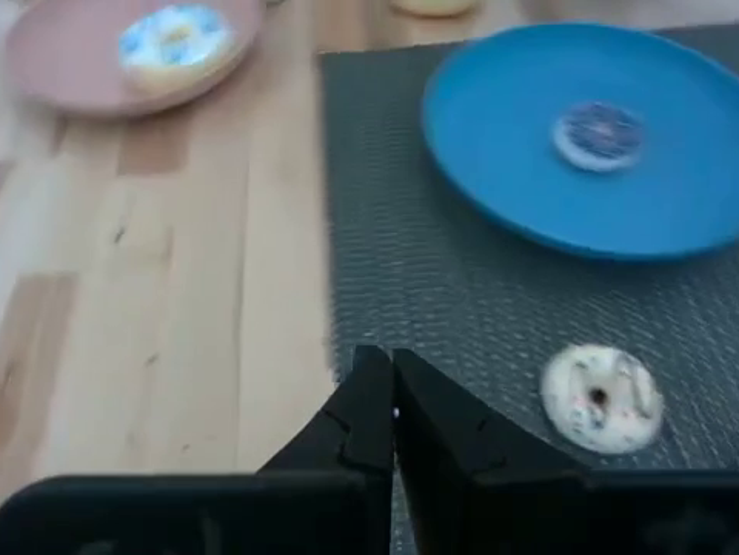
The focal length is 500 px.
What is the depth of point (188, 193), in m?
0.313
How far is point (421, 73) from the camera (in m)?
0.366
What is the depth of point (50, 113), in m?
0.359
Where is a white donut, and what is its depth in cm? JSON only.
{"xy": [602, 398], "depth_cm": 21.8}
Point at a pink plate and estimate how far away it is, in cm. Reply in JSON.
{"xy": [60, 48], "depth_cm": 39.0}
